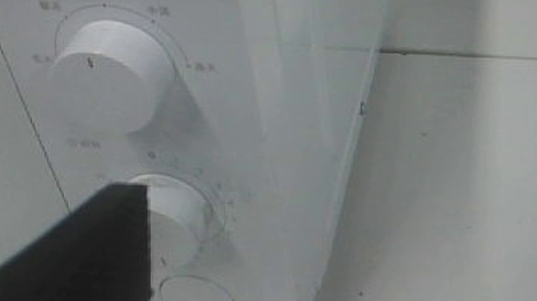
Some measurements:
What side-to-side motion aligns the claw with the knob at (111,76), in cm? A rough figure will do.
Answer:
Measured left/right from the fingertips, the knob at (111,76) sits 8 cm to the left.
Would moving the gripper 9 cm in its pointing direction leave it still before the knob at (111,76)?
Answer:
yes
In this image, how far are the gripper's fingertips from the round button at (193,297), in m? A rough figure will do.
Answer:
The Euclidean distance from the gripper fingertips to the round button at (193,297) is 0.25 m.
